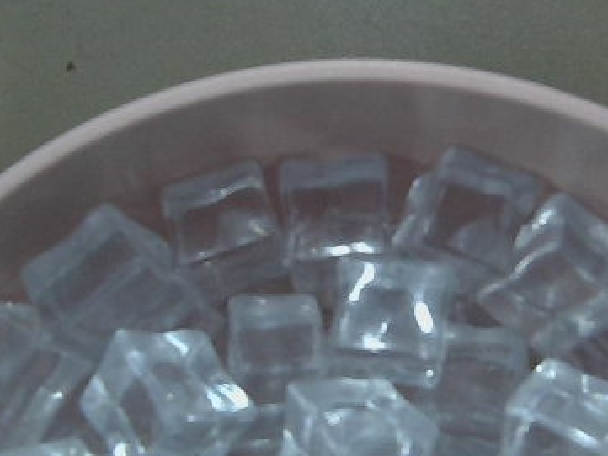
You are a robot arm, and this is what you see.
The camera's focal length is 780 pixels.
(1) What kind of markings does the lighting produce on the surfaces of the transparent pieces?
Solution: The lighting produces bright white glints on their surfaces.
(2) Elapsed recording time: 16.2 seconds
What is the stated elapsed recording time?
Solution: The stated elapsed recording time is 16.2 seconds.
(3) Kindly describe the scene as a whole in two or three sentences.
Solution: A light pink container with a curved rim rests on a plain greyish-green surface. It contains numerous transparent, cube-like pieces piled together. A small dark speck is visible on the surface at the upper left.
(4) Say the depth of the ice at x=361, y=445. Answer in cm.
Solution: About 16.9 centimetres.
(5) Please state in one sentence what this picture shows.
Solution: The picture shows a pale pink, round-rimmed container holding many clear cubes that resemble ice.
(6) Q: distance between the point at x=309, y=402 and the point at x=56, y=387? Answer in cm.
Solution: About 5.9 centimetres.
